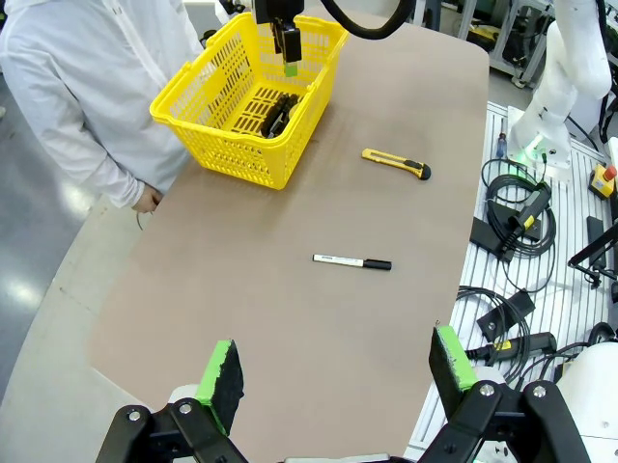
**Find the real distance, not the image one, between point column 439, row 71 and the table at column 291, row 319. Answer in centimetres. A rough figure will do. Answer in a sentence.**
The straight-line distance between point column 439, row 71 and the table at column 291, row 319 is 73cm.

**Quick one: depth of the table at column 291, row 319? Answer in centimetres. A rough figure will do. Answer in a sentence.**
The distance between the lens and the table at column 291, row 319 is 56cm.

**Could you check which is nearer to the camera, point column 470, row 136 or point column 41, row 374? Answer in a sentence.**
Of point column 470, row 136 and point column 41, row 374, the one in front from the camera's view is point column 470, row 136.

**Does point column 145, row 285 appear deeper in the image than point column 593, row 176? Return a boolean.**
False

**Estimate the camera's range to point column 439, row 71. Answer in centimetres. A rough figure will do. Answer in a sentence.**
The distance from the camera to point column 439, row 71 comes out to 81cm.

